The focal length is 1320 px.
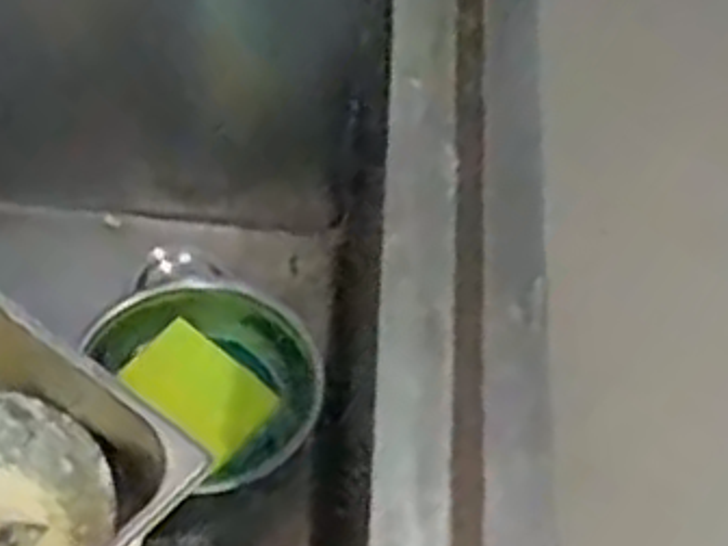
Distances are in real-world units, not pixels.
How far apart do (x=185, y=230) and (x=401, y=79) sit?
0.343 metres

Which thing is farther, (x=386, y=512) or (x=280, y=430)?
(x=280, y=430)

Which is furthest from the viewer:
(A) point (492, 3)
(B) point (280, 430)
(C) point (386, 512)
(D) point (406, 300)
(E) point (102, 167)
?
(E) point (102, 167)

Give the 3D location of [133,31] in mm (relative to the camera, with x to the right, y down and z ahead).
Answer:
(-175, -183, 1001)

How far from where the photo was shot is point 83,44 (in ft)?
3.314

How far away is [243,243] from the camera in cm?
110.0

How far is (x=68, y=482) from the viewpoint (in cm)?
90.6

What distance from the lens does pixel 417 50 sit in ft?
2.634

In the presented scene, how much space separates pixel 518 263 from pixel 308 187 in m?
0.415

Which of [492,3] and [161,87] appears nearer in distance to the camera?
[492,3]

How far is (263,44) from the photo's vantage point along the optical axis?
3.294ft

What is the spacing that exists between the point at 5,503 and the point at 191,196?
0.316m

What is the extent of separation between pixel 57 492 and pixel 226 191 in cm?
30.8

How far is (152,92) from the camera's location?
1042 millimetres

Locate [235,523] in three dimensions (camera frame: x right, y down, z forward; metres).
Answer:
(-0.092, 0.181, 0.937)

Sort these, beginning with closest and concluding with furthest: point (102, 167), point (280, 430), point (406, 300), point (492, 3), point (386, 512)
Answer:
point (386, 512) → point (406, 300) → point (492, 3) → point (280, 430) → point (102, 167)

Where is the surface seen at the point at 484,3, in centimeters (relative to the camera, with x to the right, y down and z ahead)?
(6.9, -15.7, 80.4)

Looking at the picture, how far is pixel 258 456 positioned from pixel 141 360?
0.113 meters

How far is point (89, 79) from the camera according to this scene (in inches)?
40.67

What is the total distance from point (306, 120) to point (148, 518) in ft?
1.180

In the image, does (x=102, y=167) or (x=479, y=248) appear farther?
(x=102, y=167)

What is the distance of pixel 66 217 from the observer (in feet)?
3.533

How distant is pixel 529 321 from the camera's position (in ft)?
2.233
